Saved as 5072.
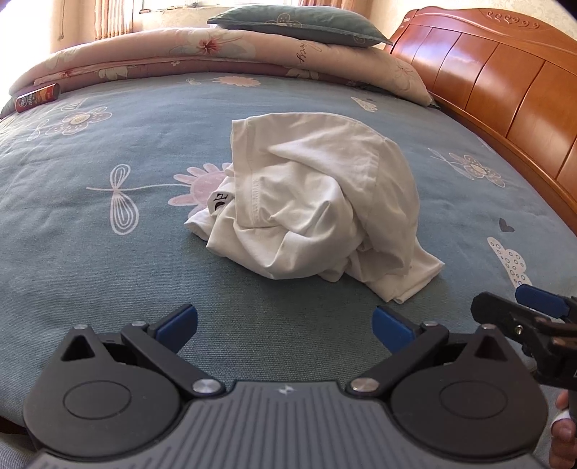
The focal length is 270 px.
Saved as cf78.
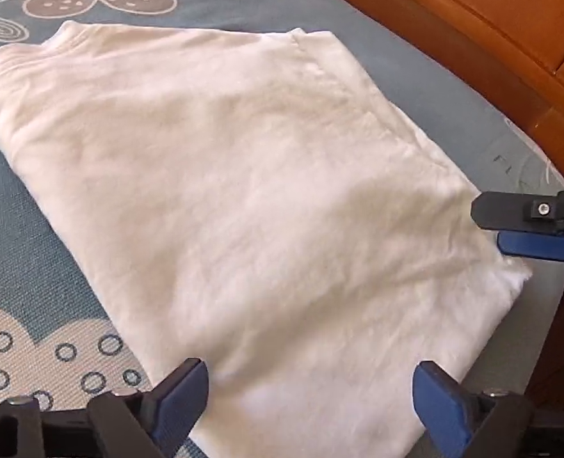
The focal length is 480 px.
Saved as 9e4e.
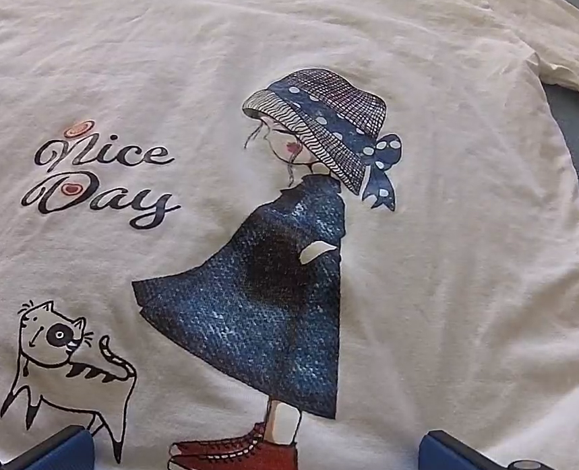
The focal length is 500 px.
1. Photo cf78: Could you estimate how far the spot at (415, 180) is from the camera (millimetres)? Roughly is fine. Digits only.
264
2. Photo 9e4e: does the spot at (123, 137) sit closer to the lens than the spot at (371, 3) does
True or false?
true
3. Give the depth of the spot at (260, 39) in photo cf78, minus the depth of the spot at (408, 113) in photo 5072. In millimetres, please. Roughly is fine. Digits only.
-414
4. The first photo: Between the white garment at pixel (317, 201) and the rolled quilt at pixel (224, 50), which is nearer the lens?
white garment
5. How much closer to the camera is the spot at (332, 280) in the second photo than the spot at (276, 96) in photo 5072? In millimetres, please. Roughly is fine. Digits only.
410
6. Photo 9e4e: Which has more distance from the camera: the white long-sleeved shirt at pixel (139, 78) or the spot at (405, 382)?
white long-sleeved shirt at pixel (139, 78)
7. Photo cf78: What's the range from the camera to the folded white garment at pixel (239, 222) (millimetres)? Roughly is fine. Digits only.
194
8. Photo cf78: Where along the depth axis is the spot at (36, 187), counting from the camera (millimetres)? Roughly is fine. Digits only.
173
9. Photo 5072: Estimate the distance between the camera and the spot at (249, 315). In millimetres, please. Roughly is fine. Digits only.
192
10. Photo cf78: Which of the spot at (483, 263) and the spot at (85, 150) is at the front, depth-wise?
spot at (85, 150)
